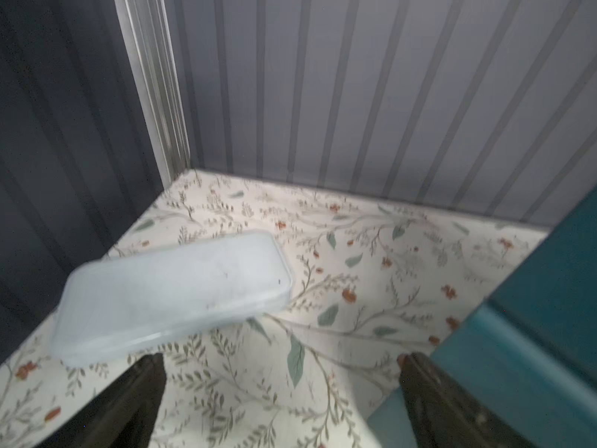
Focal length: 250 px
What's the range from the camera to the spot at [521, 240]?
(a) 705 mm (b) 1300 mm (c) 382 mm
c
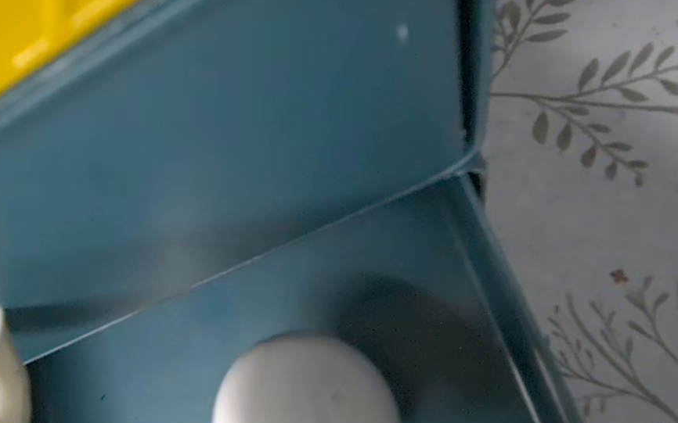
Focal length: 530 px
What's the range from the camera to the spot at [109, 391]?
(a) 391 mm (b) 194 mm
b
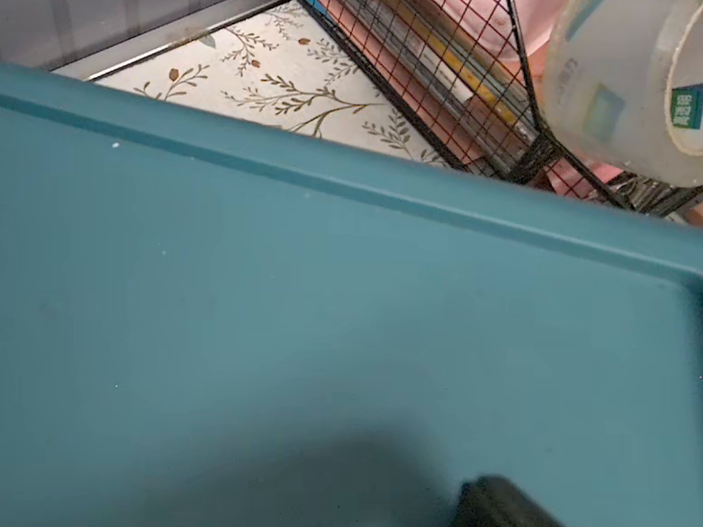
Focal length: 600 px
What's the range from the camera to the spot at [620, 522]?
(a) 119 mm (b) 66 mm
a
